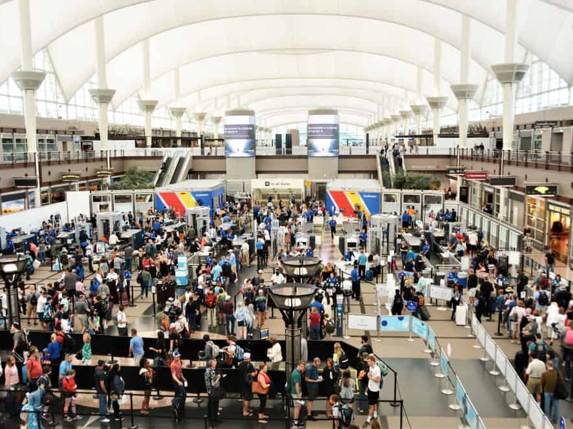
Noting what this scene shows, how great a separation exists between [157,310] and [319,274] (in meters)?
5.04

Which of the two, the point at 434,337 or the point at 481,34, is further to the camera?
the point at 481,34

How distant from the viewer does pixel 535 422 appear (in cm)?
841

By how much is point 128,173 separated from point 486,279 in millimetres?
30449

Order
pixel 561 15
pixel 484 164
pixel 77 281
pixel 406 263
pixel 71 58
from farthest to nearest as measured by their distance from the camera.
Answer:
pixel 71 58
pixel 561 15
pixel 484 164
pixel 406 263
pixel 77 281

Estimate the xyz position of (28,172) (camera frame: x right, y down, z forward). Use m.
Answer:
(-14.42, -2.36, 31.42)

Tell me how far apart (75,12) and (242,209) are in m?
17.3

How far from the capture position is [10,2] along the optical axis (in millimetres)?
41437

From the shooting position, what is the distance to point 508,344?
13.2 meters

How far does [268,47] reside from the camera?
176ft

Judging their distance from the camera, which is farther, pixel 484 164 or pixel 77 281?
pixel 484 164

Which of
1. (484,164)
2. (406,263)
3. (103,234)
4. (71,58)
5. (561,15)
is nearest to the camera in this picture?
(406,263)

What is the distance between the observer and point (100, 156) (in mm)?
41548

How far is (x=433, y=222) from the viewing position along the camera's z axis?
27.0 meters

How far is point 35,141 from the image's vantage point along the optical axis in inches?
1333

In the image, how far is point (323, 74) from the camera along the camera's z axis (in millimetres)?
67545

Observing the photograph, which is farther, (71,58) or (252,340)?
(71,58)

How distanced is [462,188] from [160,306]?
23.2 metres

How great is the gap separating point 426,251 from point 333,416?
1375cm

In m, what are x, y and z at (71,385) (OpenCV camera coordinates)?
(-3.72, 2.98, 9.74)

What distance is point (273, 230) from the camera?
2524 cm

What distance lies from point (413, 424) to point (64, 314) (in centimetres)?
832

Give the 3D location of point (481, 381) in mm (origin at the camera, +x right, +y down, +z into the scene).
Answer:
(3921, 3361, 11123)
